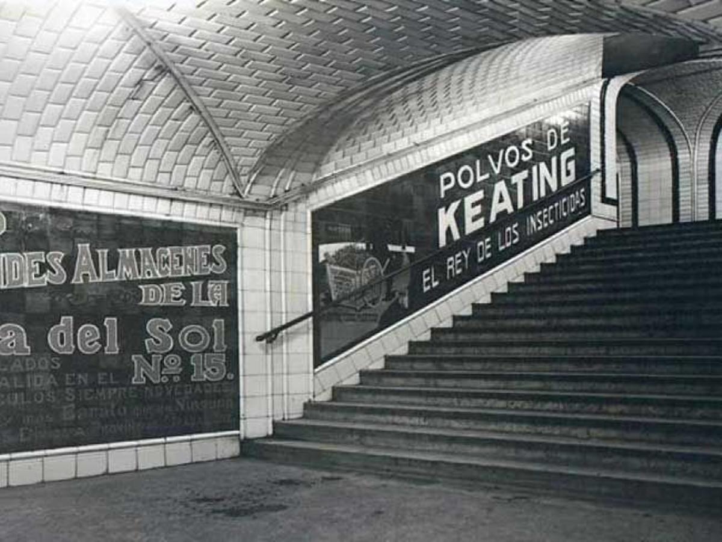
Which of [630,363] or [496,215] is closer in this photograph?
[630,363]

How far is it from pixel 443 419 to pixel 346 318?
169 centimetres

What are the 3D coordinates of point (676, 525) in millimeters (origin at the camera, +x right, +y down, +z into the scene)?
(1676, 1352, 3906)

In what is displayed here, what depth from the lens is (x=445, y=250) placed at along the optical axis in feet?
26.6

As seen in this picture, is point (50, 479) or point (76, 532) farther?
point (50, 479)

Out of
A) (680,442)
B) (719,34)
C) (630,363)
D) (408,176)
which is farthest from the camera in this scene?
(408,176)

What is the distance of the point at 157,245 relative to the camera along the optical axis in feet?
19.4

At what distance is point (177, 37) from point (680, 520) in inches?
164

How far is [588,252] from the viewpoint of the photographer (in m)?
9.33

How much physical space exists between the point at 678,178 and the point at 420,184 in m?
7.48

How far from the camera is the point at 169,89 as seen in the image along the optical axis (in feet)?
17.4

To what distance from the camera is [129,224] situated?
5762mm

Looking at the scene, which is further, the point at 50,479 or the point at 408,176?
the point at 408,176

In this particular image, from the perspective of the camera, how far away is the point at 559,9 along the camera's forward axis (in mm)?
4598

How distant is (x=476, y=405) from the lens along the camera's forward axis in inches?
243

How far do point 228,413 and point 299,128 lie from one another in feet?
8.23

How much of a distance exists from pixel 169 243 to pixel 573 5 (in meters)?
3.53

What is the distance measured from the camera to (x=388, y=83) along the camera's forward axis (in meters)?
5.93

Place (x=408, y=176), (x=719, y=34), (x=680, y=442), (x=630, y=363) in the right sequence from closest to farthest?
(x=719, y=34) → (x=680, y=442) → (x=630, y=363) → (x=408, y=176)

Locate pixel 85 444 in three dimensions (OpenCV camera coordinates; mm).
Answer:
(-2041, 1282, 5441)

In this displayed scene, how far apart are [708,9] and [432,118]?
12.7 ft

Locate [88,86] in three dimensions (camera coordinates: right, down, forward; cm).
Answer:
(-186, -126, 502)

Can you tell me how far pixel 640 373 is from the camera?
5.87m
